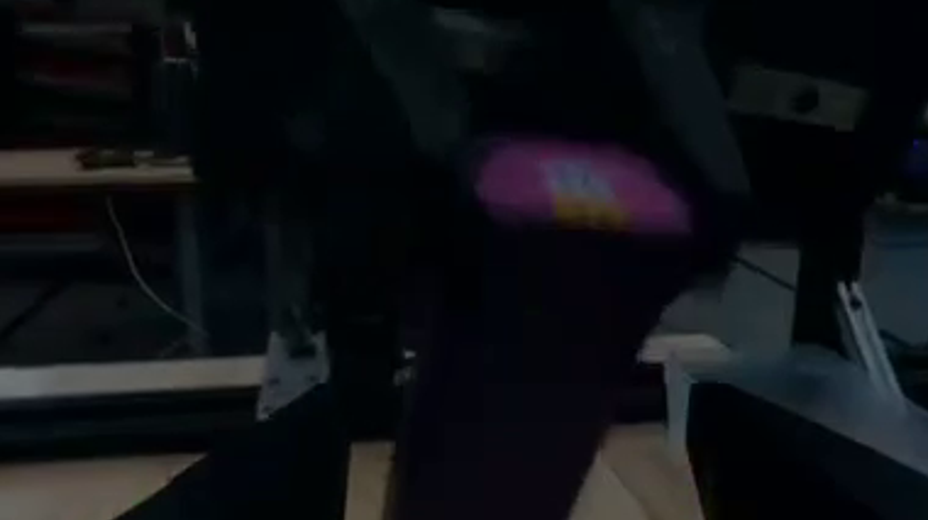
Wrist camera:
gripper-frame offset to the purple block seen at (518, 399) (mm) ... left 2, up 13 and back 19
